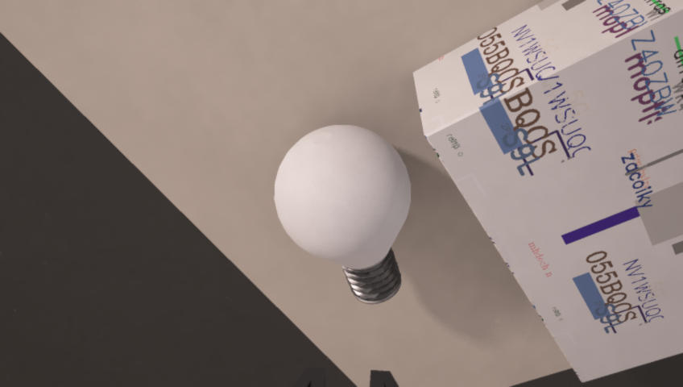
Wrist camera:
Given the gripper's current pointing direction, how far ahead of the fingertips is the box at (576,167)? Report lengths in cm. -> About 9.1 cm.
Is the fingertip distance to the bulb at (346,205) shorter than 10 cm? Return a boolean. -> True
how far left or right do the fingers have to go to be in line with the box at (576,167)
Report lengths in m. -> Right: 0.081 m.
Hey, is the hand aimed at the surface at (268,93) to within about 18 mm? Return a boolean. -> False
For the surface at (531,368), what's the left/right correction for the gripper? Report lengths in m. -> Right: 0.117 m.
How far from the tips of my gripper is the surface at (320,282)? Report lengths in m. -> About 0.182 m.
